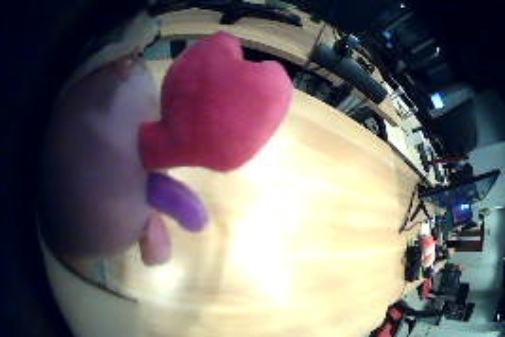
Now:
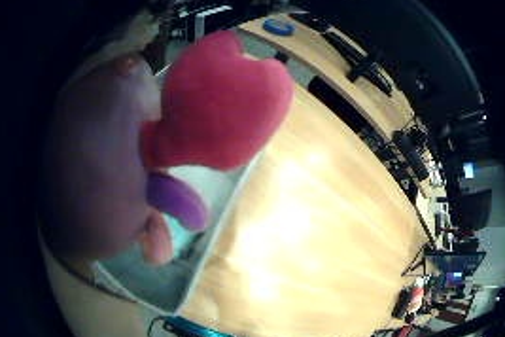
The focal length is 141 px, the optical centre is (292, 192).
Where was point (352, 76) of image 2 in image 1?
[226, 16]
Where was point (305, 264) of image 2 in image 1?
[210, 277]
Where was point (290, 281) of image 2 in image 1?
[202, 303]
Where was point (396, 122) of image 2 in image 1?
[315, 45]
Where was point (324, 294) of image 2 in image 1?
[271, 308]
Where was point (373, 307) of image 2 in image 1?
[373, 290]
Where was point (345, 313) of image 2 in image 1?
[326, 317]
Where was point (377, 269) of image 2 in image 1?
[356, 243]
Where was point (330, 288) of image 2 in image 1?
[276, 299]
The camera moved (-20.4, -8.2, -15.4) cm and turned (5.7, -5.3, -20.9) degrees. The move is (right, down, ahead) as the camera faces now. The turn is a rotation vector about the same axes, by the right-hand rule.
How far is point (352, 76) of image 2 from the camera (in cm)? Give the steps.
Same point in image 1: (226, 16)
Lens distortion: too large to triangulate
Depth ≈ 40.1 cm
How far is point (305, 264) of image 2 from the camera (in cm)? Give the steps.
Same point in image 1: (210, 277)
Lens distortion: too large to triangulate
Depth ≈ 35.7 cm
